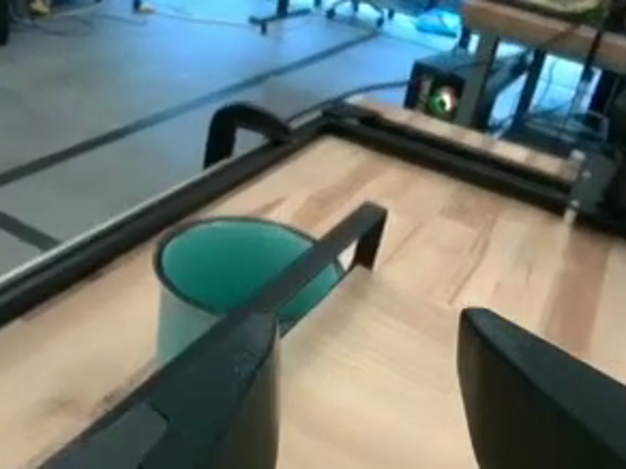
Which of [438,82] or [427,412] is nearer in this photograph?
[427,412]

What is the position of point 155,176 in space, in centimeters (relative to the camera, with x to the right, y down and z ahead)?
(-58.0, -21.3, 254.7)

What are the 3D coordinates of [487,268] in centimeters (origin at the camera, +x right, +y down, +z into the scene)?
(16.4, 3.2, 65.6)

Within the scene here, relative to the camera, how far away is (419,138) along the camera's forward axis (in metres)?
0.893

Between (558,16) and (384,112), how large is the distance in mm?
1316

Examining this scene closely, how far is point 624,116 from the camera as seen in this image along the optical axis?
2.401 feet

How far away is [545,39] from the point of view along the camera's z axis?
2.008 m

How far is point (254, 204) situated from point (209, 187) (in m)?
0.047

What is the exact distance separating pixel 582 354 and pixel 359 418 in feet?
1.251

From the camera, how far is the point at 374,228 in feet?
1.008

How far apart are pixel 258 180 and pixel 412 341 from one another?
47.0cm

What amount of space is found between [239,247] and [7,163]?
2.272 m

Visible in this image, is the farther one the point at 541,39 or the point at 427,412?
the point at 541,39

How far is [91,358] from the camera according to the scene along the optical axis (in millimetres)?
452

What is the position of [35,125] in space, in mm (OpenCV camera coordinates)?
(-1116, -439, 2760)

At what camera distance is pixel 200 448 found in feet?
0.210

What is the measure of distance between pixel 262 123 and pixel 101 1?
4.268m

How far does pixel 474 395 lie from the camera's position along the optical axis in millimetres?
100

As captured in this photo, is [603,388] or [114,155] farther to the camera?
[114,155]

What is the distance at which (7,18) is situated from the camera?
11.338ft

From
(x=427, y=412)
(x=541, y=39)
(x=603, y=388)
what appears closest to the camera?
(x=603, y=388)

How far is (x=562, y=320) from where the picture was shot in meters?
0.603

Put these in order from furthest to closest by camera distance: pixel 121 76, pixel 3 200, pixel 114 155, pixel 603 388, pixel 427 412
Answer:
pixel 121 76
pixel 114 155
pixel 3 200
pixel 427 412
pixel 603 388
